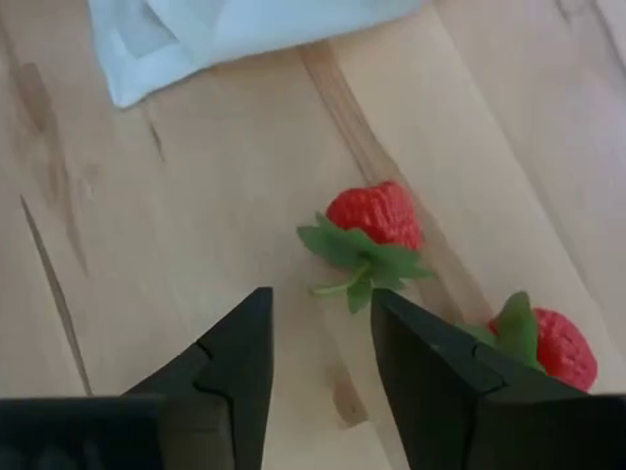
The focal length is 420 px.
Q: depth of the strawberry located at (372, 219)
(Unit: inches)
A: 5.1in
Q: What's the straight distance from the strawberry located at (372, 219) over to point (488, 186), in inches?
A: 2.1in
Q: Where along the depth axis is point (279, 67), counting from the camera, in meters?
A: 0.160m
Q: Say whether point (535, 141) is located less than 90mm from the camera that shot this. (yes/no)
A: no
